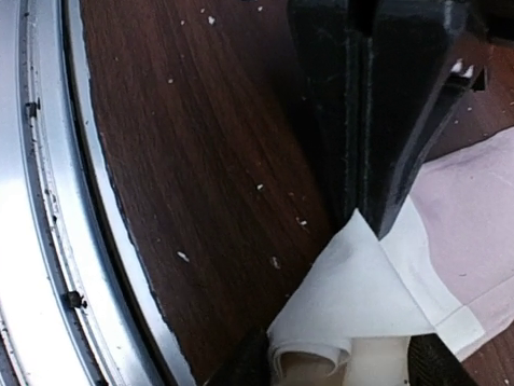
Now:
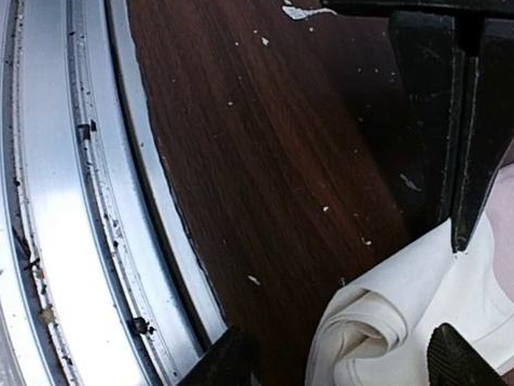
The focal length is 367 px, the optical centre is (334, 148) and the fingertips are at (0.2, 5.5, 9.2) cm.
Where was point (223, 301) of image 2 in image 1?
[153, 277]
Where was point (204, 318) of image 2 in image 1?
[137, 292]
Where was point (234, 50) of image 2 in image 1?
[179, 28]
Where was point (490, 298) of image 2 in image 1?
[430, 292]
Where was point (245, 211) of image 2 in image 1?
[177, 188]
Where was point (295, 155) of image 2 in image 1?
[232, 133]
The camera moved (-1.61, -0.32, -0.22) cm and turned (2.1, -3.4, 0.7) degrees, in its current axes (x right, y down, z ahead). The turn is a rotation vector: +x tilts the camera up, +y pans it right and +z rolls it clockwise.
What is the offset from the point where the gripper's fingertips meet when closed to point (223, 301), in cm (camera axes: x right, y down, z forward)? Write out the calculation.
In image 1: (153, 277)
Lens distortion: too large to triangulate
Depth ≈ 10.6 cm
Right of the camera ≈ -3.5 cm
Down from the camera ≈ 4.9 cm
Offset = (right, down, depth) - fingertips = (-3.5, 4.9, 10.6) - (0.2, 5.5, 9.2) = (-3.7, -0.6, 1.4) cm
Between the fingers? no
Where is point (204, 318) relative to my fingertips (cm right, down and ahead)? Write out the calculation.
In image 1: (137, 292)
Lens distortion: too large to triangulate
Depth ≈ 10.1 cm
Right of the camera ≈ -4.1 cm
Down from the camera ≈ 5.3 cm
Offset = (right, down, depth) - fingertips = (-4.1, 5.3, 10.1) - (0.2, 5.5, 9.2) = (-4.3, -0.2, 0.9) cm
Between the fingers? maybe
